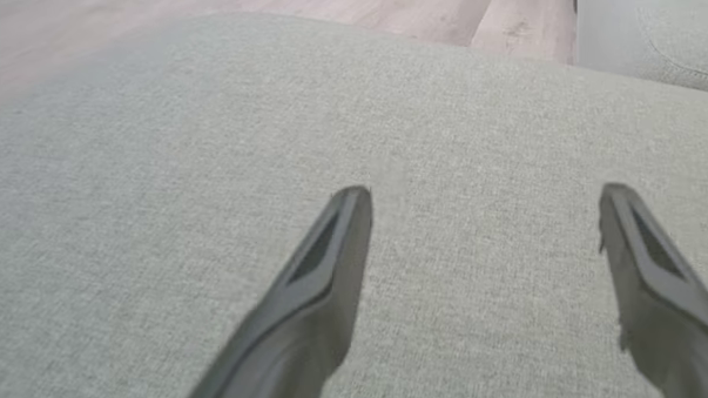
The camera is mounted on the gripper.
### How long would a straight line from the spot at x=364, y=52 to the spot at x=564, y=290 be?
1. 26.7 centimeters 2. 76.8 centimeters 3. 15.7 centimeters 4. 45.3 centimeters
1.

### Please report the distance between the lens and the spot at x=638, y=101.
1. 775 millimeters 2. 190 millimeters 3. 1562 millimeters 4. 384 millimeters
4.

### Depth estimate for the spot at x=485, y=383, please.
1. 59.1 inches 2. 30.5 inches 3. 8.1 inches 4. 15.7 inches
3.

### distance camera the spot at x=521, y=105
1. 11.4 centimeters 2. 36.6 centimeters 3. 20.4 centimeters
2.

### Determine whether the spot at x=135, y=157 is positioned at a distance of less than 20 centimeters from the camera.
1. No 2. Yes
1.

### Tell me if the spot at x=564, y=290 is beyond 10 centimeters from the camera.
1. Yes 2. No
1.

